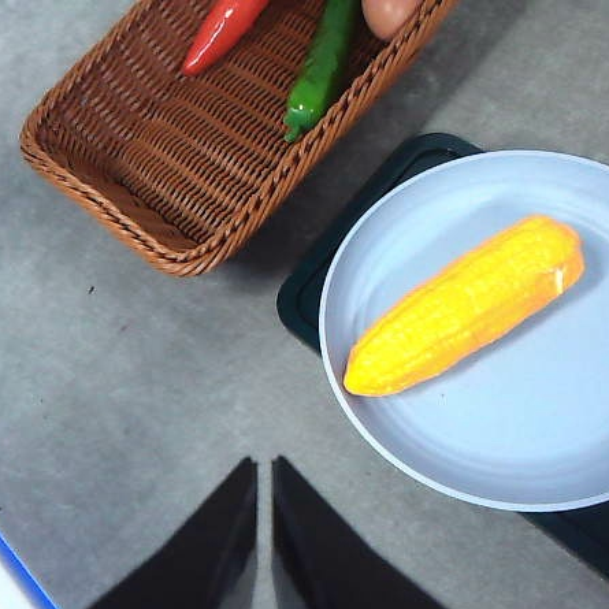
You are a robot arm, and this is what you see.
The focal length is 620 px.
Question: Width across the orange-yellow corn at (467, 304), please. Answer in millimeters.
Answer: 43 mm

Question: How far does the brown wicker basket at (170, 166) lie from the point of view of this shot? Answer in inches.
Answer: It's 17 in away.

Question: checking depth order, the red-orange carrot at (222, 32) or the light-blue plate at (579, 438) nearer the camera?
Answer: The light-blue plate.

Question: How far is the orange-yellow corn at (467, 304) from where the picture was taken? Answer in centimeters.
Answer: I'd estimate 30 cm.

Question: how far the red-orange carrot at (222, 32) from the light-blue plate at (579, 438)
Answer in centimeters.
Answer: Somewhere around 35 cm.

